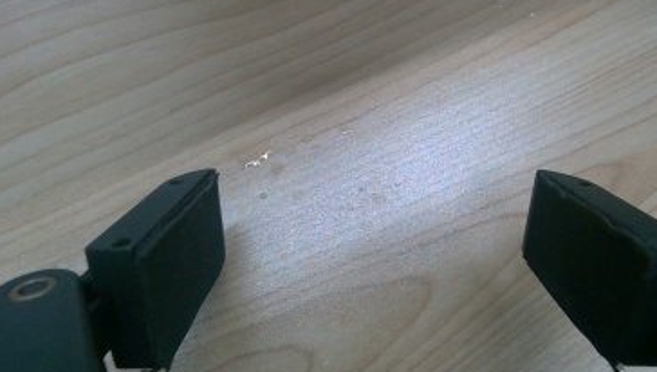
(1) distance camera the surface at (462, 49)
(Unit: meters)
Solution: The camera is 0.146m from the surface at (462, 49).
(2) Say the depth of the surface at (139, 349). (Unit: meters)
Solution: Depth: 0.069m.
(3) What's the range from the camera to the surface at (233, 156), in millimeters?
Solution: Close to 126mm.
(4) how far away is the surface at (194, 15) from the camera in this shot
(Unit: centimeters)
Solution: Maybe 15.0cm.
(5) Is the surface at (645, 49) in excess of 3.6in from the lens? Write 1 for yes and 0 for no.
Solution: 1
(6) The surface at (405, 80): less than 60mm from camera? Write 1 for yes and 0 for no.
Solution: 0
